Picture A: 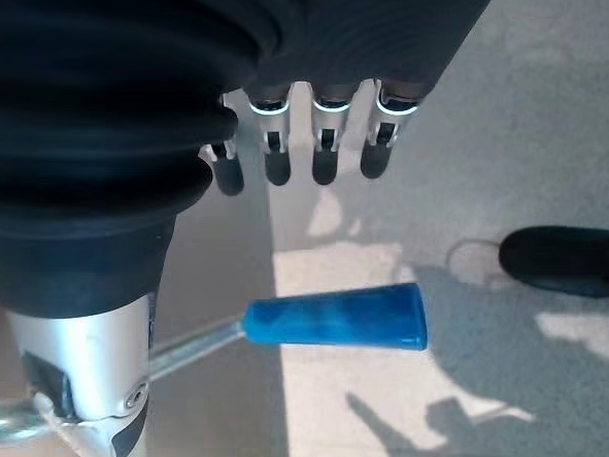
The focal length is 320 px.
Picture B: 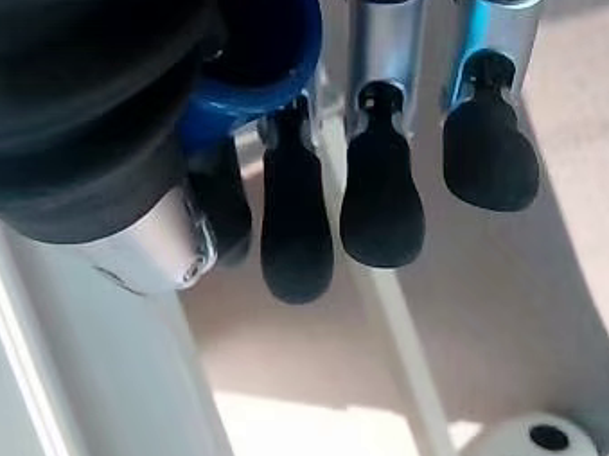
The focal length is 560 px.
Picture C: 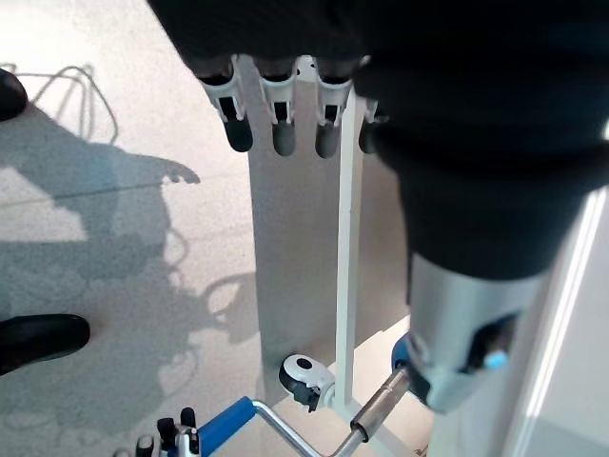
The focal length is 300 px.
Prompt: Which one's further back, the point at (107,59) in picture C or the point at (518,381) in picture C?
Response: the point at (107,59) in picture C

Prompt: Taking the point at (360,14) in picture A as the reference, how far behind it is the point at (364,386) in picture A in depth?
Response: around 0.398 metres

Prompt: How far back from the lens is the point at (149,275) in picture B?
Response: around 0.106 metres

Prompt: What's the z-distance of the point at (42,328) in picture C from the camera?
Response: around 0.419 metres

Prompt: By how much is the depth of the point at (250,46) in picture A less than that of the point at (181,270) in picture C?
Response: 0.483 metres

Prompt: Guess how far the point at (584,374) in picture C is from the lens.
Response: around 0.171 metres

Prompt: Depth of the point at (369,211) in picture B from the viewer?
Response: around 0.121 metres

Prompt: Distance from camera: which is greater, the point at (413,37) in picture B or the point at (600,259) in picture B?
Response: the point at (600,259) in picture B

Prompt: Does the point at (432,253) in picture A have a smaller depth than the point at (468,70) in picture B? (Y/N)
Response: N

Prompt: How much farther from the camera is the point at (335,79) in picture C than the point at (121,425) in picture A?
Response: 0.021 metres

